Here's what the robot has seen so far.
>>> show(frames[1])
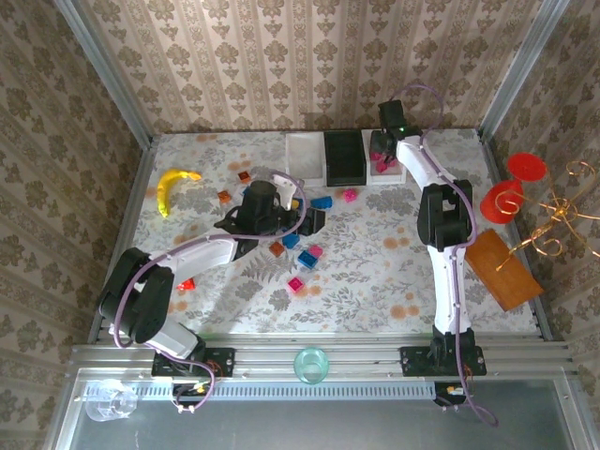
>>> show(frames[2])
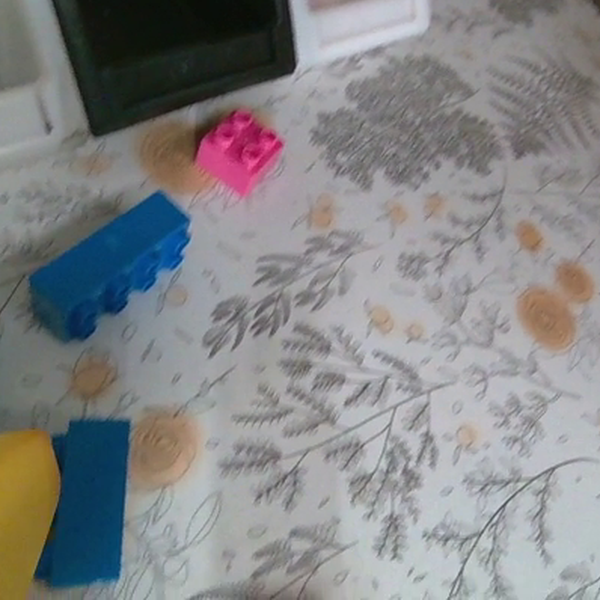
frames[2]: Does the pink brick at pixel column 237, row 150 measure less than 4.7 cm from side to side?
yes
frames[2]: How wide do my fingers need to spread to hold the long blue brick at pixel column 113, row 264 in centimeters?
approximately 2.7 cm
